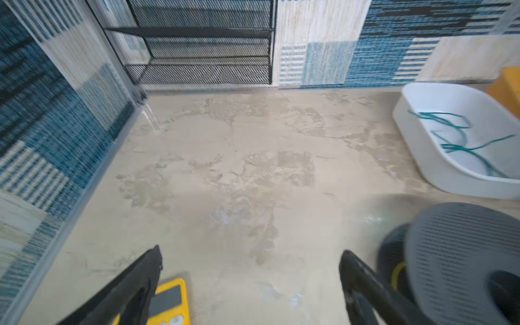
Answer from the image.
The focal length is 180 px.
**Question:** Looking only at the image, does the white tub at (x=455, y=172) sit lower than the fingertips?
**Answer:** no

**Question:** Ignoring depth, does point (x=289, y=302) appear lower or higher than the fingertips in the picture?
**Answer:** lower

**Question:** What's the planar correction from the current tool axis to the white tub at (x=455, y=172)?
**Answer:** 31.9 centimetres right, 5.7 centimetres down

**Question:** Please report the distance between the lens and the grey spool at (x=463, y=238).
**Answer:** 21.1 centimetres

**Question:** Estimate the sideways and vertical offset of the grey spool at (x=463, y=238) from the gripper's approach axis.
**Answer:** 24.9 centimetres right, 8.6 centimetres down

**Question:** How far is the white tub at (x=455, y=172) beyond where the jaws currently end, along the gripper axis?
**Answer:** 17.4 centimetres

